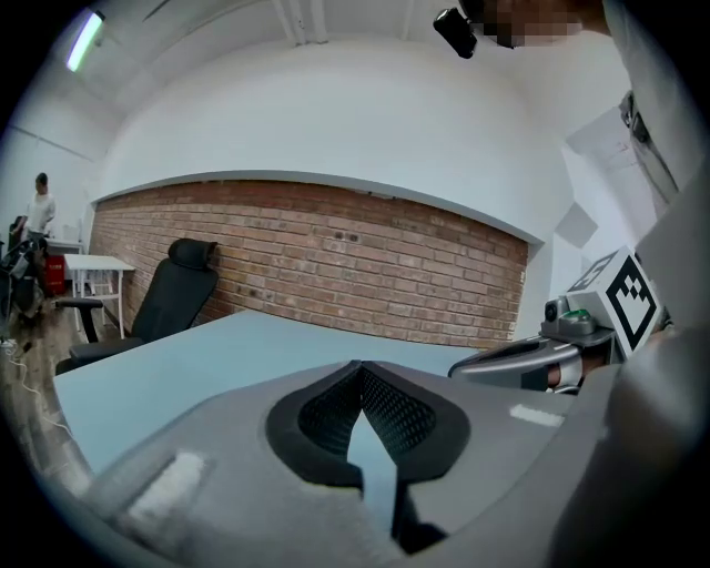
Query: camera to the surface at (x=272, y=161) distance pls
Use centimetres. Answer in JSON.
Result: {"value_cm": 61}
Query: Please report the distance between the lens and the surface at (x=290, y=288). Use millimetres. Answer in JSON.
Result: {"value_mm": 763}
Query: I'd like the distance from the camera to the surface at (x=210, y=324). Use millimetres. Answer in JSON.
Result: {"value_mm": 487}
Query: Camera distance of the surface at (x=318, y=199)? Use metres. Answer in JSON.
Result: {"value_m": 0.75}
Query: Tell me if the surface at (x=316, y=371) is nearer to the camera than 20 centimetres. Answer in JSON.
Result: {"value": true}
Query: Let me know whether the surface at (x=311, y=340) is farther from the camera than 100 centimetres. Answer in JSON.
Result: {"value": false}
